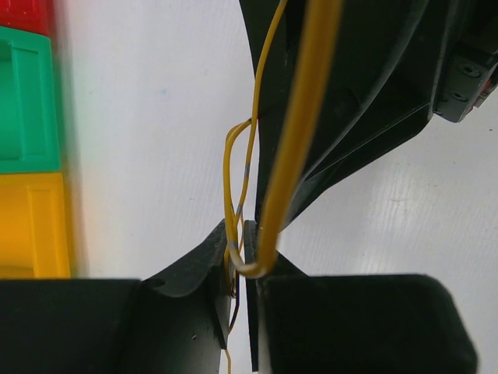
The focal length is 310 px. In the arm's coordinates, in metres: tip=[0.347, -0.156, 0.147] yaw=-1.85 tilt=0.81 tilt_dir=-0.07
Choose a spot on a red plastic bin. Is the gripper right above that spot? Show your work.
Red plastic bin: pixel (21, 15)
Spot straight below the gripper: (275, 194)
Error right in the picture ≈ -0.210 m
Error up in the picture ≈ 0.155 m
Picture right, in the arm's axes = (cos(yaw), sin(yaw)) = (cos(-1.85), sin(-1.85)) = (-0.276, -0.961)
Picture up, in the arm's axes = (-sin(yaw), cos(yaw)) = (0.961, -0.276)
Move = error right × picture right + error up × picture up = -0.210 × (-0.276, -0.961) + 0.155 × (0.961, -0.276) = (0.207, 0.159) m
Target = tip + move = (0.347, -0.156) + (0.207, 0.159) = (0.554, 0.003) m
Length of the move = √(0.207² + 0.159²) = 0.261 m
Lined up (within 0.02 m)? 0.261 ≥ 0.02, so no
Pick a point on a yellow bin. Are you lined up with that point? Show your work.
Yellow bin: pixel (33, 241)
Spot straight below the gripper: (275, 194)
Error right in the picture ≈ -0.215 m
Error up in the picture ≈ -0.040 m
Picture right, in the arm's axes = (cos(yaw), sin(yaw)) = (cos(-1.85), sin(-1.85)) = (-0.276, -0.961)
Picture up, in the arm's axes = (-sin(yaw), cos(yaw)) = (0.961, -0.276)
Move = error right × picture right + error up × picture up = -0.215 × (-0.276, -0.961) + (-0.040) × (0.961, -0.276) = (0.021, 0.218) m
Target = tip + move = (0.347, -0.156) + (0.021, 0.218) = (0.368, 0.062) m
Length of the move = √(0.021² + 0.218²) = 0.219 m
Lined up (within 0.02 m)? 0.219 ≥ 0.02, so no
